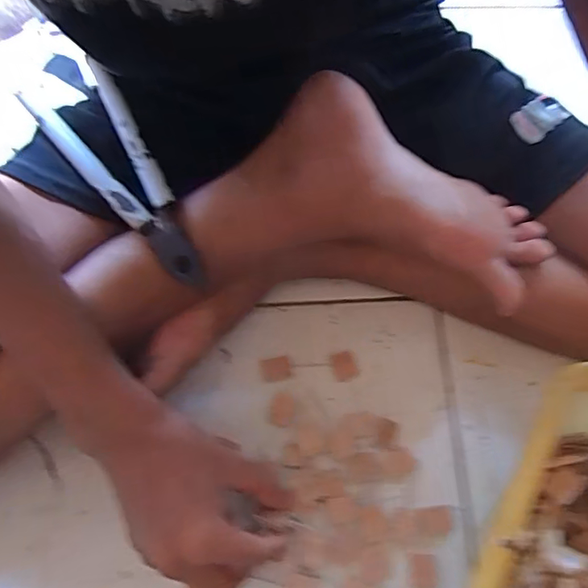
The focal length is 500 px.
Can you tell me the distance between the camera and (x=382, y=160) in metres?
0.383

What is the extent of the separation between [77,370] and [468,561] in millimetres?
317

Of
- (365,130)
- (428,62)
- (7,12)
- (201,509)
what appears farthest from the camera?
(7,12)

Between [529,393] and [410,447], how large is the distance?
0.117 m

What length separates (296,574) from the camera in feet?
1.247

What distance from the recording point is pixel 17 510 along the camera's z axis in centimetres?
42.1

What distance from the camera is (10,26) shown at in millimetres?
772

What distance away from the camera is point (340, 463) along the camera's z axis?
0.408m

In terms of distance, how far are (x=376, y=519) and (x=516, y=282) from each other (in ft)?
0.703

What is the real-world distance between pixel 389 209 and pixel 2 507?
1.258ft

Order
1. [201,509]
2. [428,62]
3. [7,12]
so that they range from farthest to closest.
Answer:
[7,12]
[428,62]
[201,509]

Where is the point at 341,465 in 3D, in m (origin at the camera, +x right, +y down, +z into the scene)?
(0.040, 0.139, 0.407)

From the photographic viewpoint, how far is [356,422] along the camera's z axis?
16.65 inches

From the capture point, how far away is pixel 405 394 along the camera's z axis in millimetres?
432

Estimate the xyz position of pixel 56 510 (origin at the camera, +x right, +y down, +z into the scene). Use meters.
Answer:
(-0.185, 0.171, 0.422)

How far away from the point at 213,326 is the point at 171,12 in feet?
0.753

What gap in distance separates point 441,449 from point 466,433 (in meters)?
0.026

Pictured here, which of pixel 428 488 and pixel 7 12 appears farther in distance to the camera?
pixel 7 12

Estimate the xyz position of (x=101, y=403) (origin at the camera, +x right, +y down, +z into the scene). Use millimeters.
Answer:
(-128, 74, 355)

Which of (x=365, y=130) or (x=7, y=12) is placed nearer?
(x=365, y=130)

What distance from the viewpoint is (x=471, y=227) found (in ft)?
1.238

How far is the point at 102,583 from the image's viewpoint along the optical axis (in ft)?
1.313
